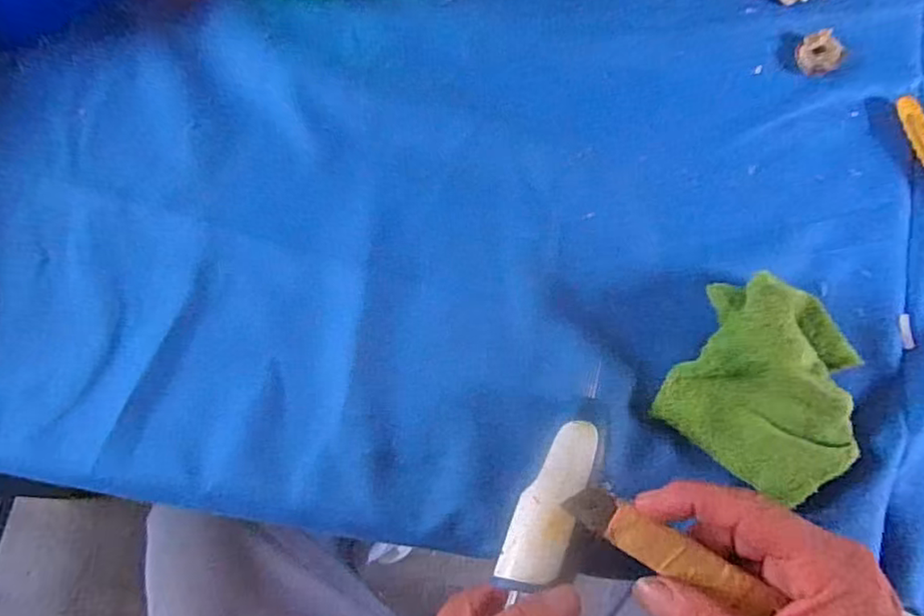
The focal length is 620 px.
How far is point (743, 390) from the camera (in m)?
0.283
